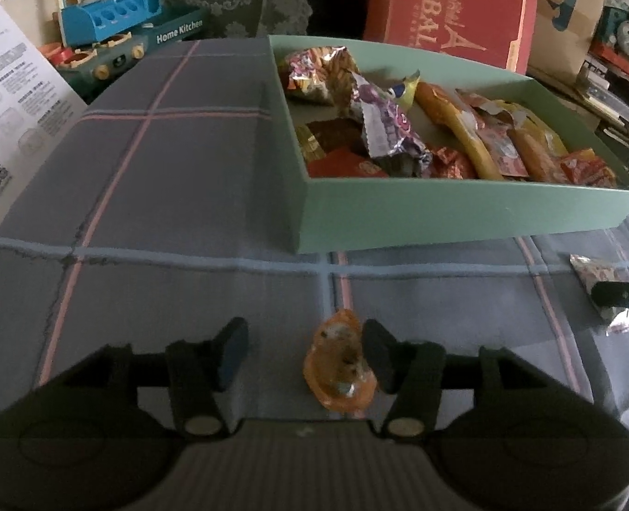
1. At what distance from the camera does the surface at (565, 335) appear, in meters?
0.192 m
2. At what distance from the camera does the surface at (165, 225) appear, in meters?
0.205 m
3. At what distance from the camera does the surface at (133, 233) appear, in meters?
0.198 m
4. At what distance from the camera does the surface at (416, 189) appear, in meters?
0.179 m
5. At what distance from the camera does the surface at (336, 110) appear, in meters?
0.312 m
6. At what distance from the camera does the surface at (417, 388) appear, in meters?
0.077 m
